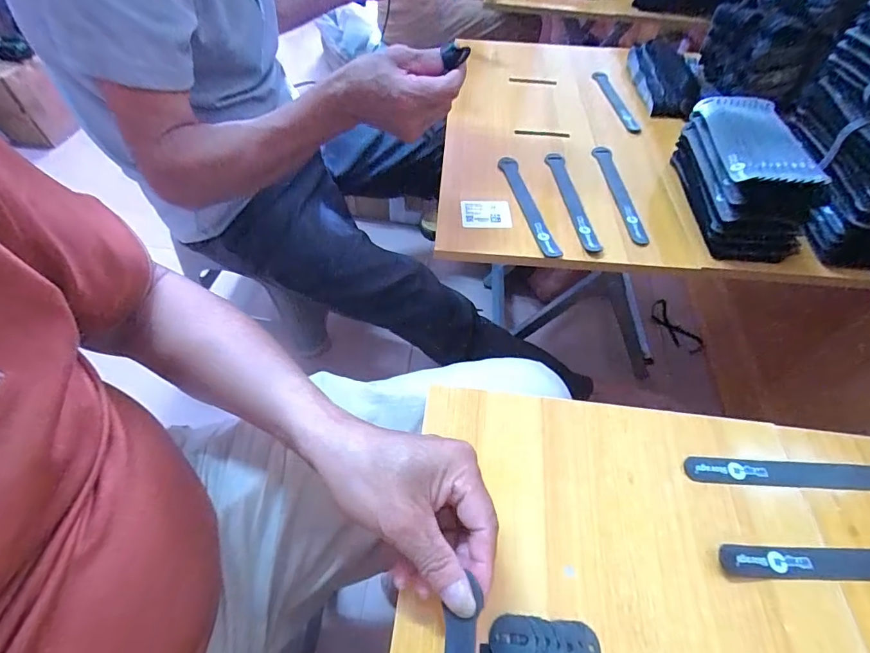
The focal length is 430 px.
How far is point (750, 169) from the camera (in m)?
0.467
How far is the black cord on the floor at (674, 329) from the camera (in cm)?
104.8
